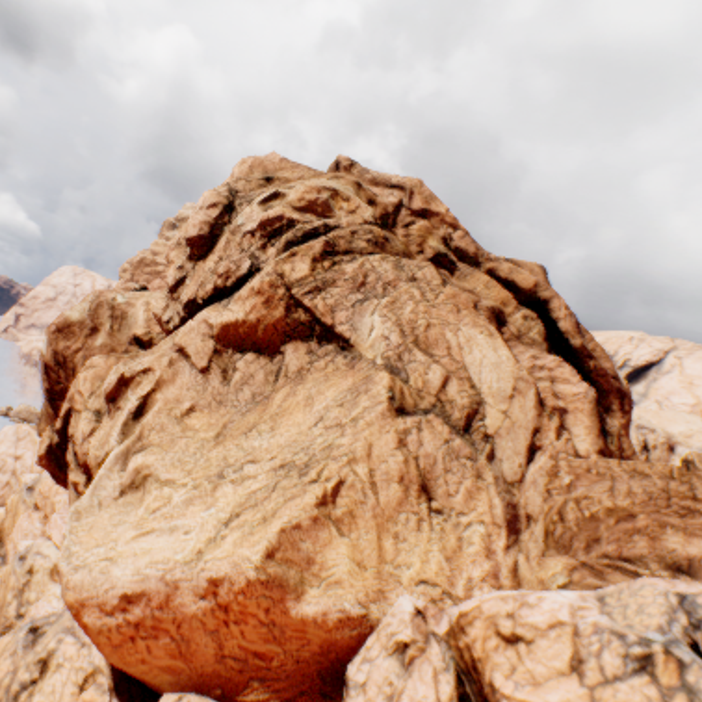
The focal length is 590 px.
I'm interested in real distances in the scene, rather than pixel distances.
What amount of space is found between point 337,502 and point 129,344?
725 inches

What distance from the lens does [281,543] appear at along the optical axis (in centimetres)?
2175

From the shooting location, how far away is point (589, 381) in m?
39.7

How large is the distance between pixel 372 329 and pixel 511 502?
9157 millimetres

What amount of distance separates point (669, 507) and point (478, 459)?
720 cm

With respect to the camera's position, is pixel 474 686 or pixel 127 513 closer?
pixel 474 686

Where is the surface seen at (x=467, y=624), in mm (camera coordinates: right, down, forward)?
(3282, 8087, 20330)

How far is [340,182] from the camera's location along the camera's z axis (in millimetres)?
34527

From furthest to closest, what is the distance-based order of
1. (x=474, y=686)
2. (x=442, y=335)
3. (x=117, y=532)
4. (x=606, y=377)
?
(x=606, y=377)
(x=442, y=335)
(x=117, y=532)
(x=474, y=686)

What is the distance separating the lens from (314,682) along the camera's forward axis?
2254 centimetres

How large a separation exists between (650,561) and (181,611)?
1672 centimetres

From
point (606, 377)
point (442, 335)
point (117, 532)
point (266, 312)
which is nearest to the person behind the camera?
point (117, 532)

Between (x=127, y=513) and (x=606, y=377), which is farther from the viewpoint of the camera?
(x=606, y=377)

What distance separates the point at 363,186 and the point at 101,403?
1935cm

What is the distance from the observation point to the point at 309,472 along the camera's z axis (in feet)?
77.8

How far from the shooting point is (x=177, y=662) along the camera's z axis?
71.3 feet

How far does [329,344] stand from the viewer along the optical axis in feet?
94.1

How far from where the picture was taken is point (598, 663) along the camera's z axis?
18.9m

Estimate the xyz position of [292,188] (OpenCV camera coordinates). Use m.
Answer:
(-3.18, -8.81, 31.10)

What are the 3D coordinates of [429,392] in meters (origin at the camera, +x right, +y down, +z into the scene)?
(3.29, 1.66, 27.78)

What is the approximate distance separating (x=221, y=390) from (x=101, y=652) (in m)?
10.7

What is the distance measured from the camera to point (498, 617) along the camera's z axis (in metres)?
20.1

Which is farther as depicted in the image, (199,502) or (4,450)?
(4,450)
